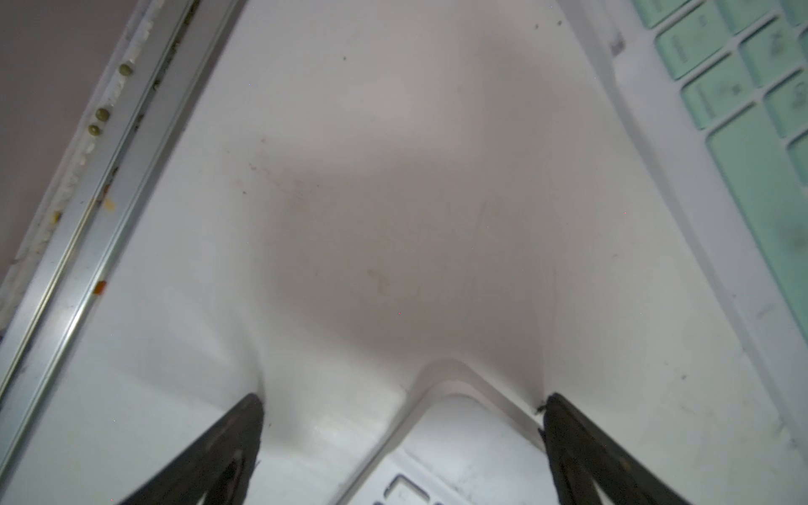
**Question:** Tell me the horizontal and vertical moves to align the end effector with the mint green keypad at (691, 41).
**Answer:** That's 8.5 cm right and 10.1 cm up.

**Question:** The mint green keypad at (691, 41): still ahead of the fingertips after they advance 1.9 cm in the direction they face? Return a boolean.
**Answer:** True

